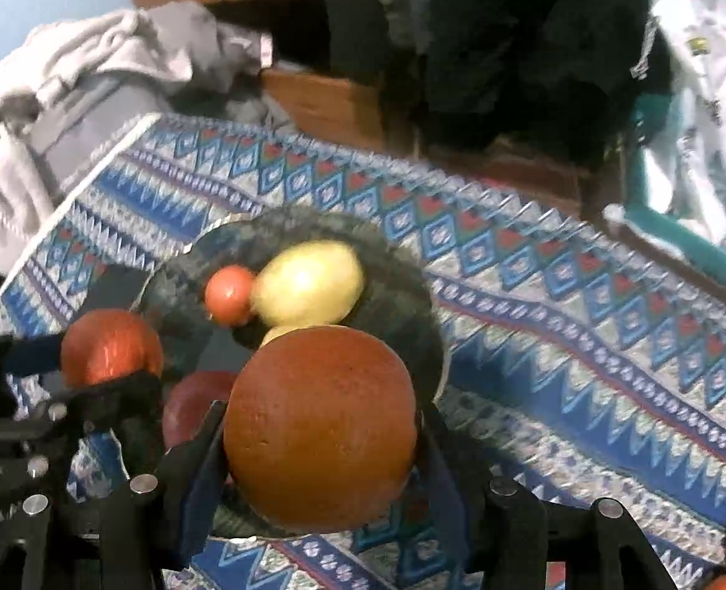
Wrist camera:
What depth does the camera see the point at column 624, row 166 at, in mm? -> 386 millimeters
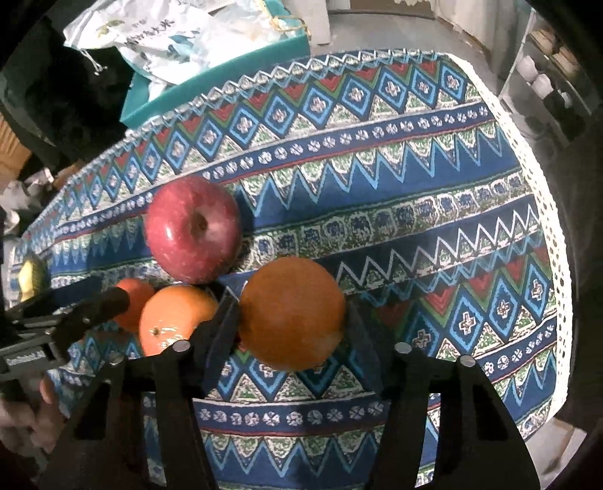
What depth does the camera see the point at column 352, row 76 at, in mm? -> 172 millimeters
